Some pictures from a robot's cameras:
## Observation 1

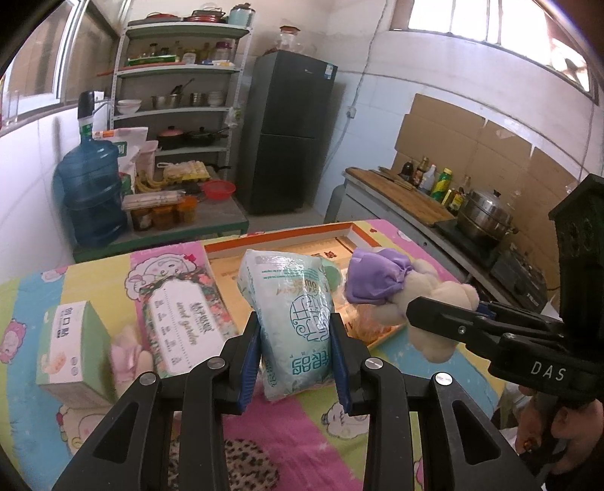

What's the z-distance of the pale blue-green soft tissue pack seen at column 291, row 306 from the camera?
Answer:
4.3 in
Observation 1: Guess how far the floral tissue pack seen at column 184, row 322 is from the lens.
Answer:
7.4 in
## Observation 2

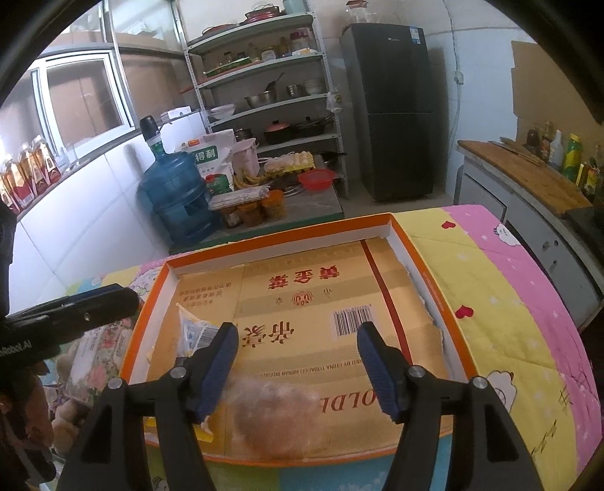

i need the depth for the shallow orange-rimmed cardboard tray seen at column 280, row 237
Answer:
10.7 in
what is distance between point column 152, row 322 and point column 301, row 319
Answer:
7.1 in
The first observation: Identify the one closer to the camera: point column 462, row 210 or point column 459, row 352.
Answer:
point column 459, row 352
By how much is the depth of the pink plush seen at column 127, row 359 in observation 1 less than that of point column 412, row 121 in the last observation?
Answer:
47.4 in
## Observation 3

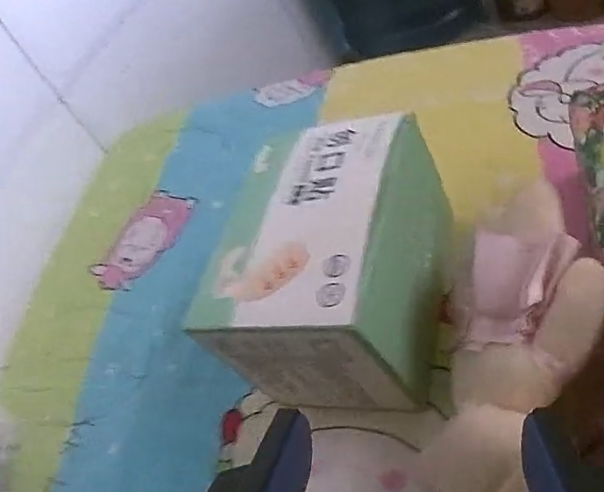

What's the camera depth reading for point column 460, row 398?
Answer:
5.9 in
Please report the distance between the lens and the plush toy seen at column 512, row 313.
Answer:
5.5 in
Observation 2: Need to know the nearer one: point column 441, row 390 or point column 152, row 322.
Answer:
point column 441, row 390
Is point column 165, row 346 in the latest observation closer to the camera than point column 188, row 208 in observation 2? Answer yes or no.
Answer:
yes
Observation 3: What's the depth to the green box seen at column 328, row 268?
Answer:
6.2 in
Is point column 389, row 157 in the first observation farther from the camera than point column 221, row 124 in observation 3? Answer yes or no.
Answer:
yes
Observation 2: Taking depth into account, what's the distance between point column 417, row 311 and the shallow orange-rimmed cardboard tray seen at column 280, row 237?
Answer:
6.7 in
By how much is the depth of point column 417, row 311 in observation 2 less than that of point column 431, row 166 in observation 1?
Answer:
42.2 in
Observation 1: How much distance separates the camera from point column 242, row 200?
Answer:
84.8 in
